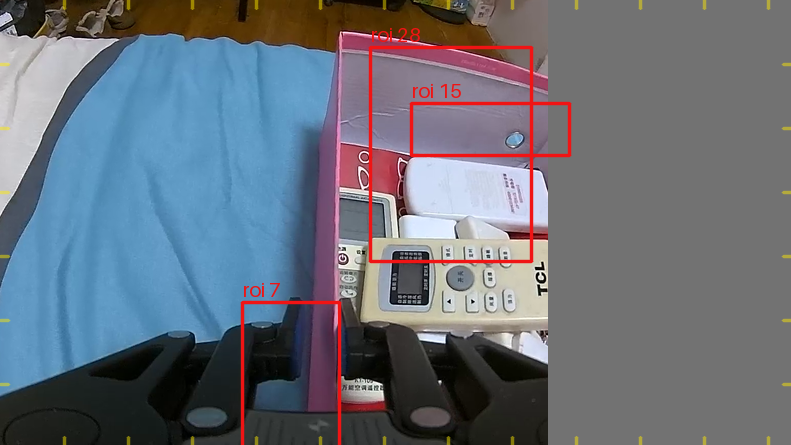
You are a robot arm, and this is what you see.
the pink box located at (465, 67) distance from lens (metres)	0.227
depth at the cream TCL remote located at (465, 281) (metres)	0.185
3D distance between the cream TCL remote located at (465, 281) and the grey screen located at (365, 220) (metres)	0.078
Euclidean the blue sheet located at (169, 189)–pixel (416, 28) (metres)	1.360
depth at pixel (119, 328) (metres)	0.215
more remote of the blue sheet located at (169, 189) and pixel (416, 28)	pixel (416, 28)
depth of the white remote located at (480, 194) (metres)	0.247
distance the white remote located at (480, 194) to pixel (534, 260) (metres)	0.081
